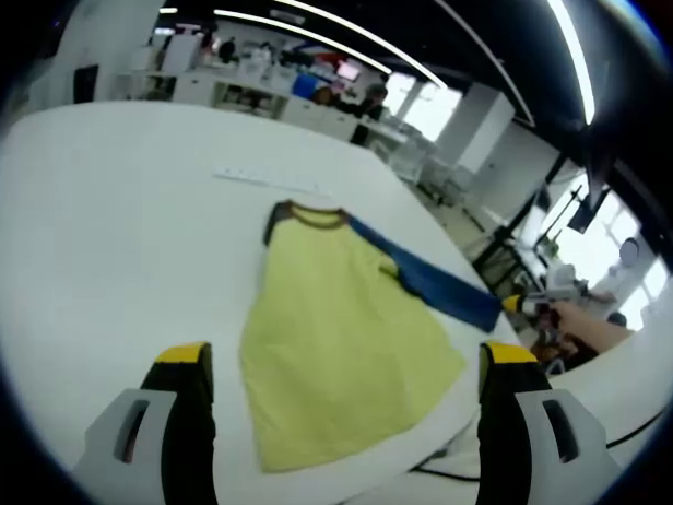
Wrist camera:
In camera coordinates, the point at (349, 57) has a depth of 5.80 m.
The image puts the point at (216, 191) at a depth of 0.40 m.
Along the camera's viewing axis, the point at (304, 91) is 1.96 m out.
